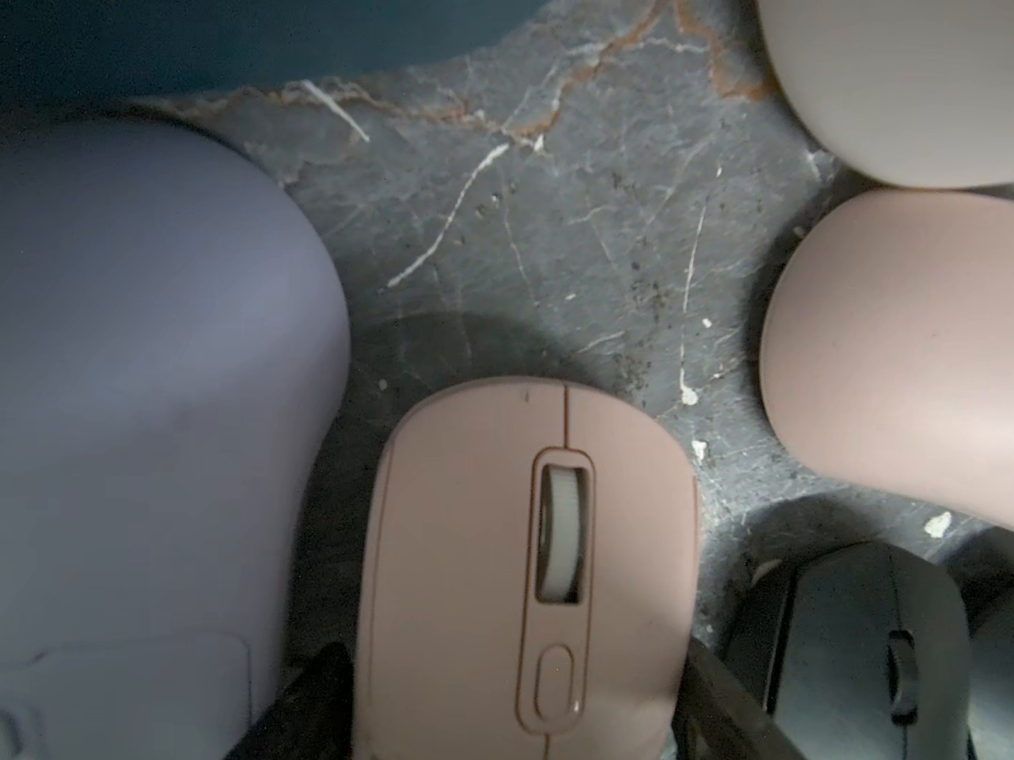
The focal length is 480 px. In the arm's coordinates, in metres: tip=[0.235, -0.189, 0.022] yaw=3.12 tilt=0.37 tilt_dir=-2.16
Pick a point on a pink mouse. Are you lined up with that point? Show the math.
Pink mouse: at (533, 588)
Going straight down, the gripper lands at: (512, 674)
Gap right in the picture: about -0.002 m
Gap up in the picture: about 0.028 m
Picture right, in the arm's axes = (cos(yaw), sin(yaw)) = (cos(3.12), sin(3.12)) = (-1.000, 0.022)
Picture up, in the arm's axes = (-sin(yaw), cos(yaw)) = (-0.022, -1.000)
Move = gap right * picture right + gap up * picture up = -0.002 * (-1.000, 0.022) + 0.028 * (-0.022, -1.000) = (0.001, -0.028) m
Goal = tip + move = (0.235, -0.189) + (0.001, -0.028) = (0.236, -0.217) m
Distance to move = sqrt(0.001^2 + (-0.028)^2) = 0.028 m
Lined up (within 0.02 m)? 0.028 >= 0.02, so no
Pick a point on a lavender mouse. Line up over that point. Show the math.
Lavender mouse: at (53, 404)
Going straight down, the gripper lands at: (512, 674)
Gap right in the picture: about -0.059 m
Gap up in the picture: about 0.056 m
Picture right, in the arm's axes = (cos(yaw), sin(yaw)) = (cos(3.12), sin(3.12)) = (-1.000, 0.022)
Picture up, in the arm's axes = (-sin(yaw), cos(yaw)) = (-0.022, -1.000)
Move = gap right * picture right + gap up * picture up = -0.059 * (-1.000, 0.022) + 0.056 * (-0.022, -1.000) = (0.058, -0.057) m
Goal = tip + move = (0.235, -0.189) + (0.058, -0.057) = (0.293, -0.246) m
Distance to move = sqrt(0.058^2 + (-0.057)^2) = 0.081 m
Lined up to begin with (within 0.02 m)? 0.081 >= 0.02, so no
